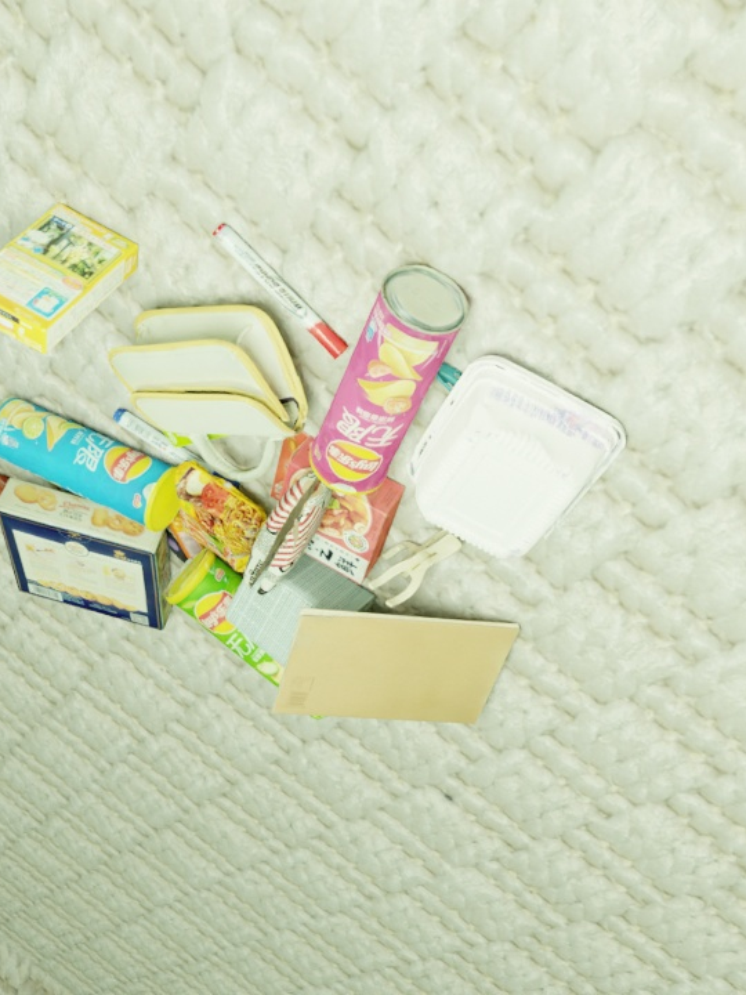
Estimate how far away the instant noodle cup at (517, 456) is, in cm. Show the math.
Edge pixels: (555, 385), (464, 541)
Actual size across the view: about 14.5 cm
Size in the image = sqrt((555 - 464)^2 + (541 - 385)^2) = 181 px
Focal length: about 1270 px
Distance from the camera = focal length * actual size / size in the image = 1270 * 14.5 / 181 = 101.7 cm
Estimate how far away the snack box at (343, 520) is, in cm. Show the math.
Edge pixels: (273, 477), (387, 538)
Actual size across the view: about 12.0 cm
Size in the image = sqrt((387 - 273)^2 + (538 - 477)^2) = 129 px
Distance from the camera = focal length * actual size / size in the image = 1270 * 12.0 / 129 = 118.1 cm
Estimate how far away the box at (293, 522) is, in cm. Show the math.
Edge pixels: (317, 473), (252, 589)
Actual size across the view: about 12.0 cm
Size in the image = sqrt((317 - 252)^2 + (589 - 473)^2) = 133 px
Distance from the camera = focal length * actual size / size in the image = 1270 * 12.0 / 133 = 114.6 cm
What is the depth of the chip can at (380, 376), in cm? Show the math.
Edge pixels: (438, 270), (332, 488)
Actual size across the view: about 19.5 cm
Size in the image = sqrt((438 - 332)^2 + (488 - 270)^2) = 242 px
Distance from the camera = focal length * actual size / size in the image = 1270 * 19.5 / 242 = 102.3 cm
